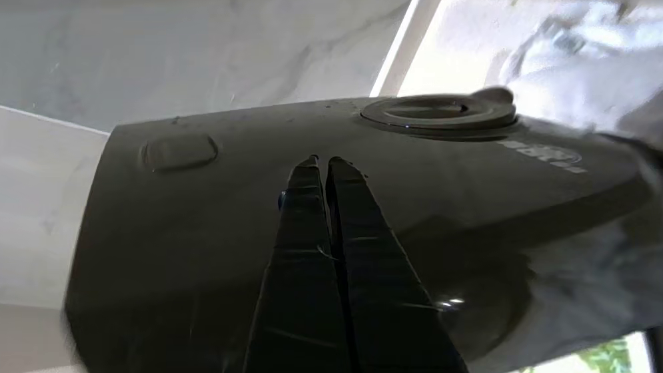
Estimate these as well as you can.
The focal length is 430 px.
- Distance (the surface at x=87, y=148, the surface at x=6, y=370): 61.1 cm
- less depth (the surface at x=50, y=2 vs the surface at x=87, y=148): the surface at x=50, y=2
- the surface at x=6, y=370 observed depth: 103.1 cm
